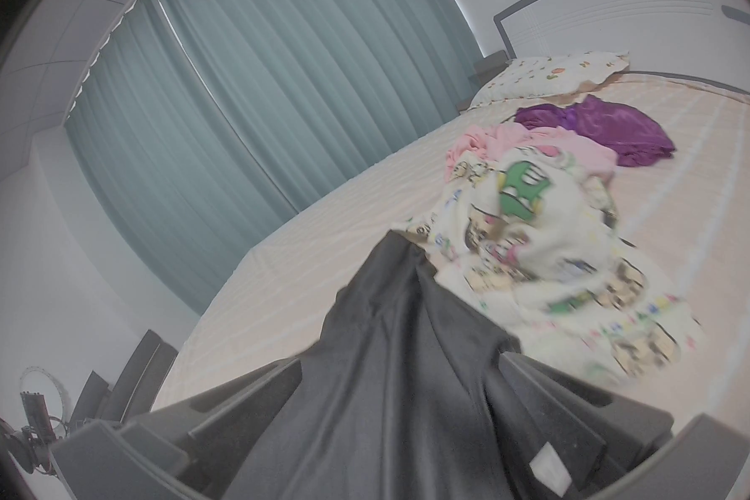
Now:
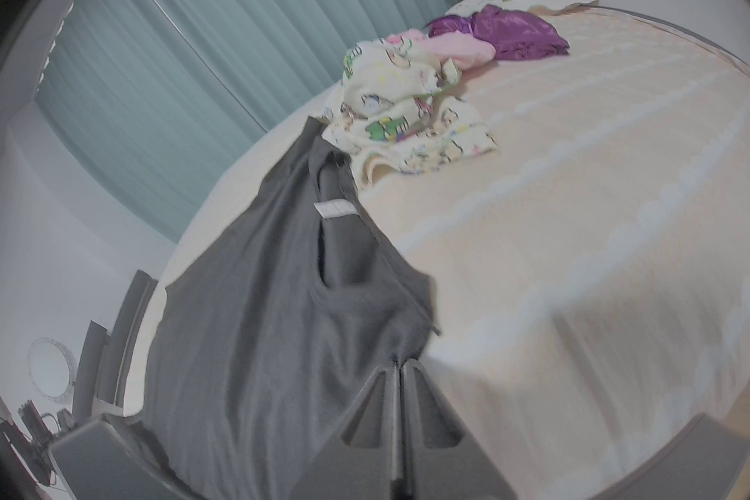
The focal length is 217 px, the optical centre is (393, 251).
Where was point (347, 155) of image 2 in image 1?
[518, 343]
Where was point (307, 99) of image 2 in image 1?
[342, 182]
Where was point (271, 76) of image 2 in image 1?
[305, 155]
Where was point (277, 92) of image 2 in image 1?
[310, 172]
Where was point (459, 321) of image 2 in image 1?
out of view
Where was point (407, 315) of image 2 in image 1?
out of view
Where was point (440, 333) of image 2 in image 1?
out of view
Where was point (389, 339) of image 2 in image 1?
out of view
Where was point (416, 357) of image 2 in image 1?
out of view
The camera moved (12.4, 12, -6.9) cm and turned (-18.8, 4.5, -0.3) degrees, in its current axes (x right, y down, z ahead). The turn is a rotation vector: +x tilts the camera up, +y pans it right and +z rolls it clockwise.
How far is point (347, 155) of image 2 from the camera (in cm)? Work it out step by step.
In image 1: (518, 343)
Lens distortion: too large to triangulate
Estimated depth ≈ 22.0 cm
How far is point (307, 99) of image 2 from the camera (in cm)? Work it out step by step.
In image 1: (342, 182)
Lens distortion: too large to triangulate
Estimated depth ≈ 123.8 cm
